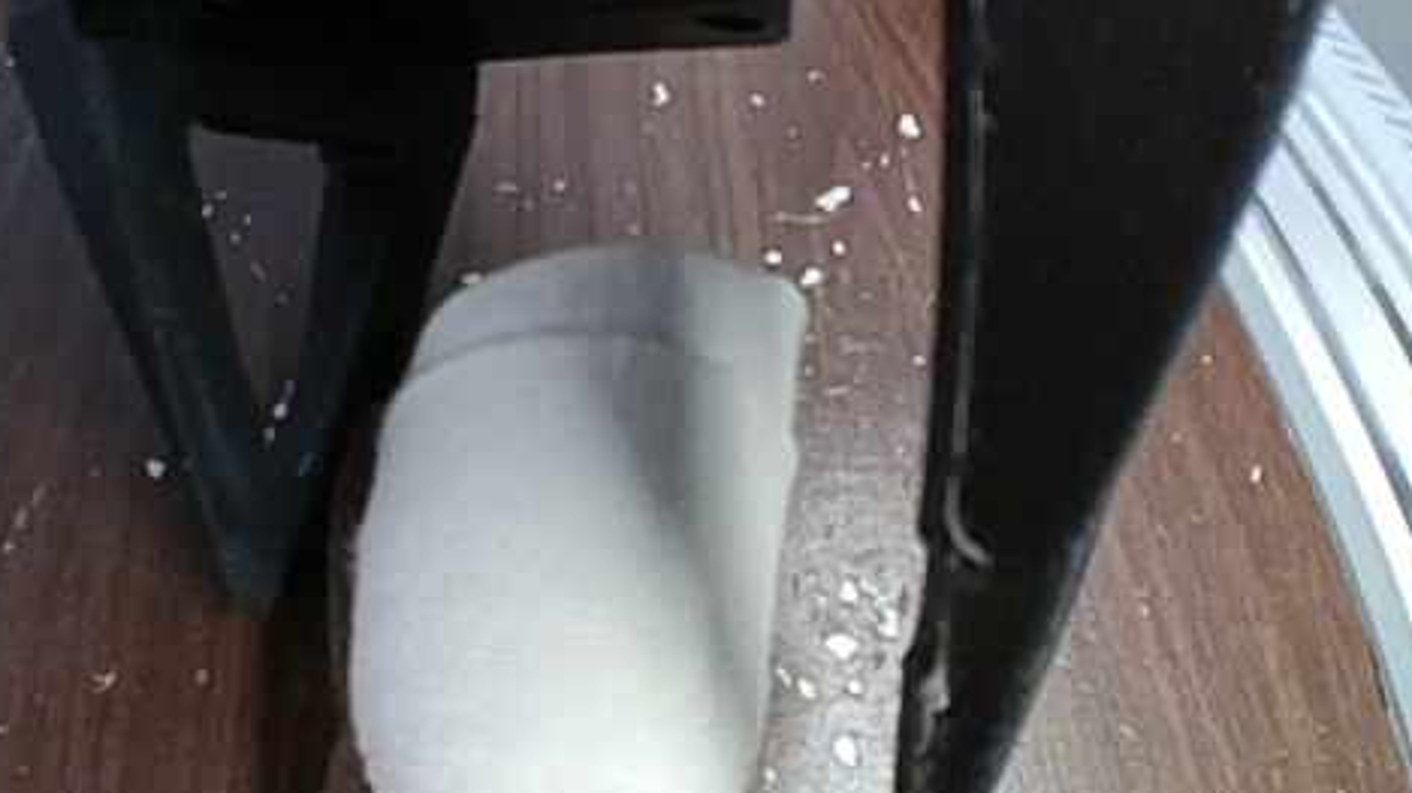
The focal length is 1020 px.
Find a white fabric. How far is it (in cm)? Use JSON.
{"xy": [571, 541], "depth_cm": 8.4}
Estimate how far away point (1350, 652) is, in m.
0.132
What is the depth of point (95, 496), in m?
0.133
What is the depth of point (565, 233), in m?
0.171
